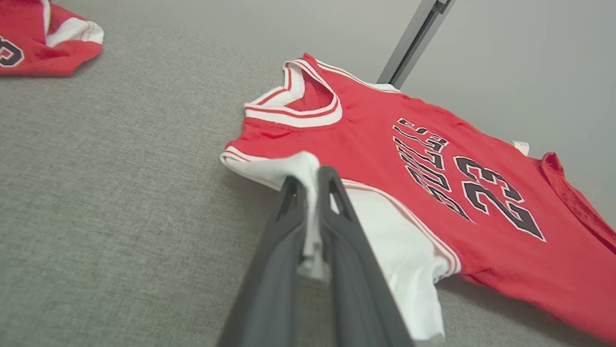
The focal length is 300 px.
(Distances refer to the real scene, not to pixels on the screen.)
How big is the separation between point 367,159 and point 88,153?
193 millimetres

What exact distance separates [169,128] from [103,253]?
0.098 meters

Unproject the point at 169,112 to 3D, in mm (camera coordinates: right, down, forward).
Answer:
(-105, -47, 229)

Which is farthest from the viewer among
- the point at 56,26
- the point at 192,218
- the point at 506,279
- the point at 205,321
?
the point at 56,26

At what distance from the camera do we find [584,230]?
12.31 inches

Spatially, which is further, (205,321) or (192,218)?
(192,218)

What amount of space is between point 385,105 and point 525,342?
10.53 inches

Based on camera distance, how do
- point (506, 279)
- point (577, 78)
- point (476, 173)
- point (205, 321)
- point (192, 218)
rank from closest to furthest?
point (205, 321), point (192, 218), point (506, 279), point (476, 173), point (577, 78)

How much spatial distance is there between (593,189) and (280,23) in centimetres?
67.7

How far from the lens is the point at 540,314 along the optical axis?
21.8cm

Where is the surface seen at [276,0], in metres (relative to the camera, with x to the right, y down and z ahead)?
(-0.067, -0.374, 0.624)

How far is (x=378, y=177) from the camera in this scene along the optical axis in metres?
0.230

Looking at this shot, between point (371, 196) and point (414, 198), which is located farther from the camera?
point (414, 198)

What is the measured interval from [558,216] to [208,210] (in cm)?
36.1

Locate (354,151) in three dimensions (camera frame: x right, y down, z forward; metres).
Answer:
(0.039, -0.018, 0.250)

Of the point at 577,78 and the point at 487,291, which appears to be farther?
the point at 577,78

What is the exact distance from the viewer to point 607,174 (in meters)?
0.859

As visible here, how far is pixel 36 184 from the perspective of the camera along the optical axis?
16.0 centimetres

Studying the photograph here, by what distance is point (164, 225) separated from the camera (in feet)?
0.553

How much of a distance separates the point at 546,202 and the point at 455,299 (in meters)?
0.219

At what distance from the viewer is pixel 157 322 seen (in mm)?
139

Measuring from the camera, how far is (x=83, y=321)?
5.15 inches

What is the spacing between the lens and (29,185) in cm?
15.9
